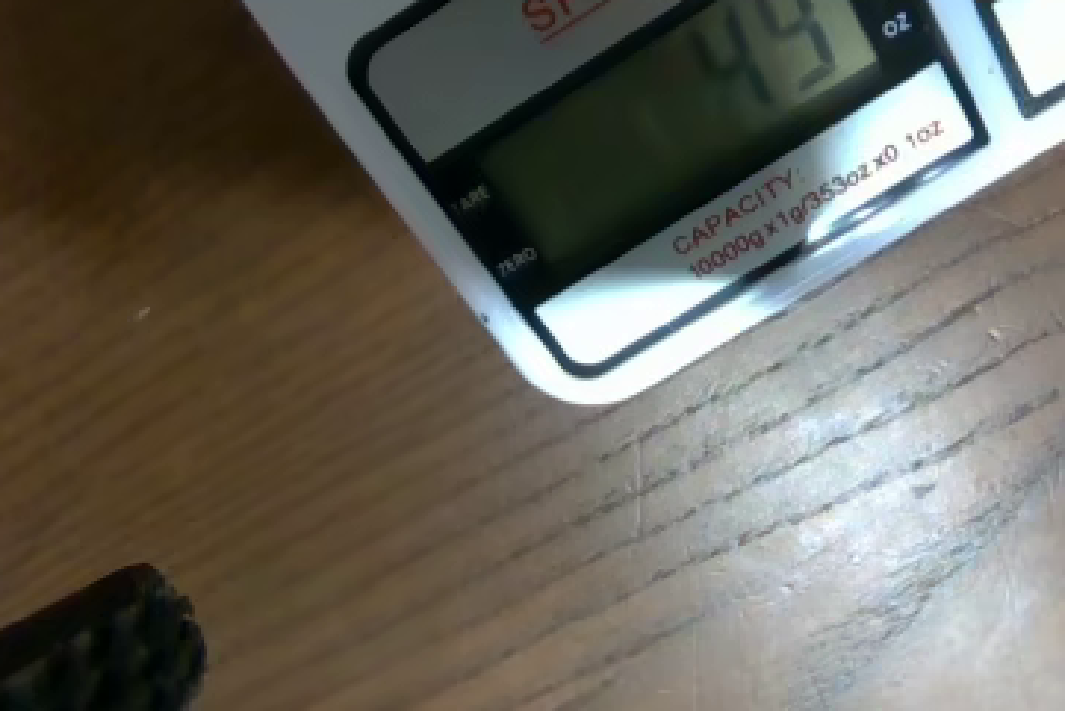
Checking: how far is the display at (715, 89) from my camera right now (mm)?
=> 127 mm.
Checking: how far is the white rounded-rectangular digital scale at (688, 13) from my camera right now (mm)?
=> 122 mm.
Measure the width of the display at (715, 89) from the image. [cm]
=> 2 cm.
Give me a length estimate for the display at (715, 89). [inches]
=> 2 in.
